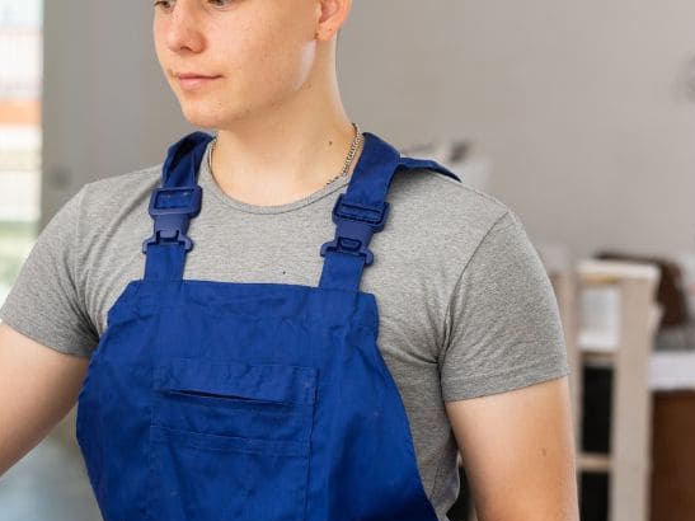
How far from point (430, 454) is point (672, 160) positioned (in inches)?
273

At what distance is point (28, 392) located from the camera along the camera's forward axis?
1.70 meters

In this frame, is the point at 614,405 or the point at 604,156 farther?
the point at 604,156

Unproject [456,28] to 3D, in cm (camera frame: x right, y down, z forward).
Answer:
(60, -127, 850)

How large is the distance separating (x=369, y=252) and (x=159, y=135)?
7.32 meters

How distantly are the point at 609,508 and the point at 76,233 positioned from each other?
140 inches

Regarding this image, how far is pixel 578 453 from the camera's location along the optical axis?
15.4ft

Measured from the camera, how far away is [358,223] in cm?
158

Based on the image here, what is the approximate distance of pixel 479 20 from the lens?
27.7 feet

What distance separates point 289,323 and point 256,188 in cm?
18

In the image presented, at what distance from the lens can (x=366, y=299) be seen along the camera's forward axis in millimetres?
1546

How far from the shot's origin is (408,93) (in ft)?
28.1

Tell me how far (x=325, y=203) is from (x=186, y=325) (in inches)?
7.8

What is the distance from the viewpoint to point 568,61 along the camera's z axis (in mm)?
8364

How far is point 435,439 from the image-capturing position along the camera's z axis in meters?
1.59

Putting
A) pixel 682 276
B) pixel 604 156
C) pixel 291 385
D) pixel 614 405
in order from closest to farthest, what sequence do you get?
1. pixel 291 385
2. pixel 614 405
3. pixel 682 276
4. pixel 604 156

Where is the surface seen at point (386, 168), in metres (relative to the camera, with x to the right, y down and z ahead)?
(0.04, -0.10, 1.62)

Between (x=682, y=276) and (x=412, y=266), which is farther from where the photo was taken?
(x=682, y=276)

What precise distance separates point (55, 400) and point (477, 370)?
497 mm

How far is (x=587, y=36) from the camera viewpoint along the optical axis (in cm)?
832

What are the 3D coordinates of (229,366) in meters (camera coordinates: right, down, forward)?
(-0.12, 0.11, 1.55)

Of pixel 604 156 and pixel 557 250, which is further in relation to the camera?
pixel 604 156

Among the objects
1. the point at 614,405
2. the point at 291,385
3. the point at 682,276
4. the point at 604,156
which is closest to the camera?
the point at 291,385
